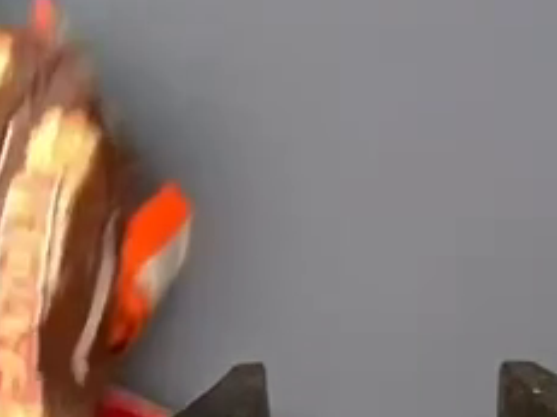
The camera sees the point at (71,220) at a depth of 7.2 inches.
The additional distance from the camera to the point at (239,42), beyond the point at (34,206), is 1.4 inches.
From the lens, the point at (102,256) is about 7.4 inches away.
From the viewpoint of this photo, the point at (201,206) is 8.5 inches away.
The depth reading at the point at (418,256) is 7.5 inches.
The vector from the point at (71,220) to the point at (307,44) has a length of 3.1 inches.
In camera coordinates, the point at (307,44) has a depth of 8.4 inches.
